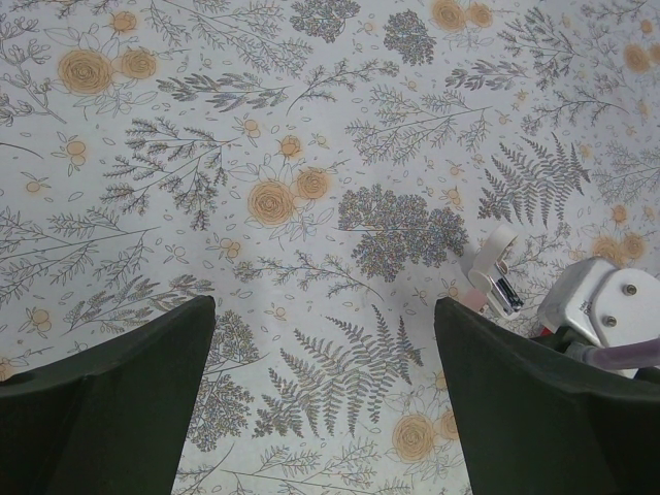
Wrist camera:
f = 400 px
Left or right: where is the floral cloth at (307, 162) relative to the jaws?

left

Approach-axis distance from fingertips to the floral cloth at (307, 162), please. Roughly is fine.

21 centimeters

